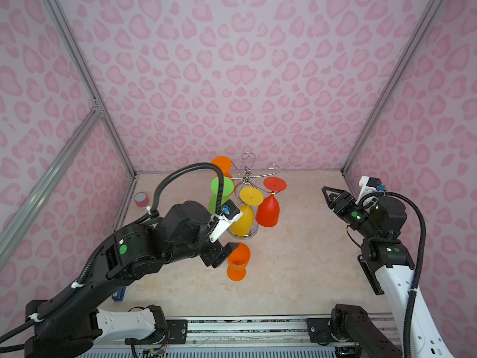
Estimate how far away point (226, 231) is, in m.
0.47
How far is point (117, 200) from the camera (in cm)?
113.5
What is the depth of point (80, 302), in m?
0.36
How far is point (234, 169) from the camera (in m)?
0.80
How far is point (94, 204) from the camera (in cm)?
94.0
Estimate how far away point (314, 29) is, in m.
0.77
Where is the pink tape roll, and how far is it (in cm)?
(141, 200), 104.3 cm
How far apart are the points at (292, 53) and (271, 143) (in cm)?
40.3
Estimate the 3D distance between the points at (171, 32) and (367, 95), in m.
0.82
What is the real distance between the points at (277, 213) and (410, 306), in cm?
42.8
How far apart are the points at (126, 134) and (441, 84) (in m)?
1.24
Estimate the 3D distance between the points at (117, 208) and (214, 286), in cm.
64.4
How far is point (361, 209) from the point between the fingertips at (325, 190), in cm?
12.4
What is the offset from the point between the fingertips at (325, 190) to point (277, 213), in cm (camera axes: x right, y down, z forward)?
-13.8, 8.2, 8.0
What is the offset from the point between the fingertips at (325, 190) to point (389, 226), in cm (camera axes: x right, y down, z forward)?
5.8, 8.2, -20.1
